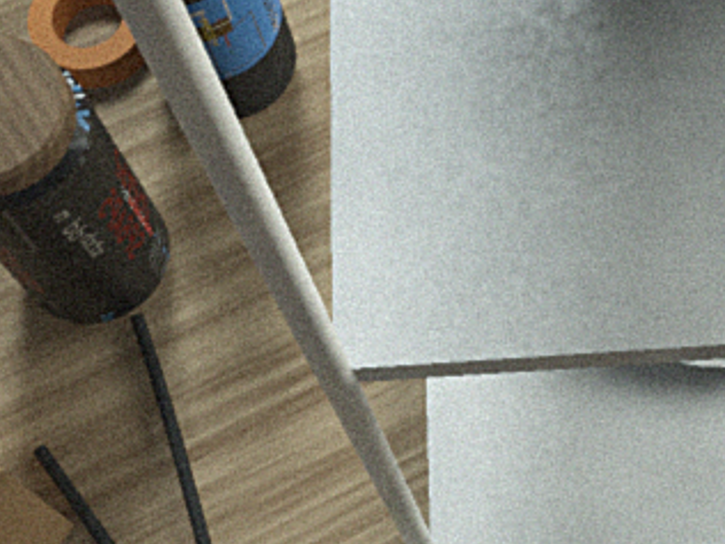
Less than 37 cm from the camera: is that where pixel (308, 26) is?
No.

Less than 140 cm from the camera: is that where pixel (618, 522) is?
Yes.

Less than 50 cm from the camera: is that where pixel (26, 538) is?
No.

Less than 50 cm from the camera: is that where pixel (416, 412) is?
No.

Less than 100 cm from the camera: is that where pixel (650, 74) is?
Yes.

